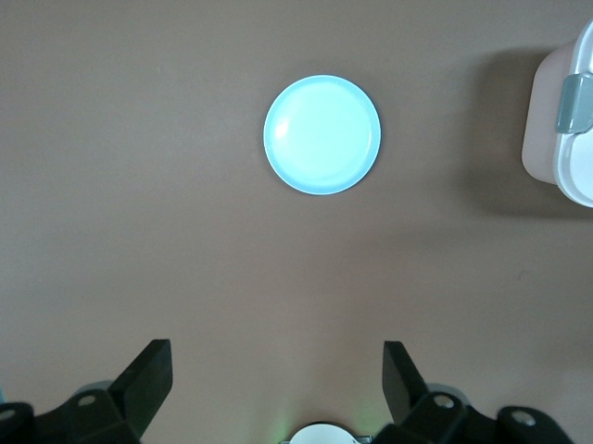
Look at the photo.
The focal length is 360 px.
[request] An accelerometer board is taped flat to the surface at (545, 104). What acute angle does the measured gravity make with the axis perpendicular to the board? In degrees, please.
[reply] 80 deg
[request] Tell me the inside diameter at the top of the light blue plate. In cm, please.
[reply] 17.1cm
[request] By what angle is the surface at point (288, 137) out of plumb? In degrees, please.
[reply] 87 deg
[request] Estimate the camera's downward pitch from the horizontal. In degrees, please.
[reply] 77 deg
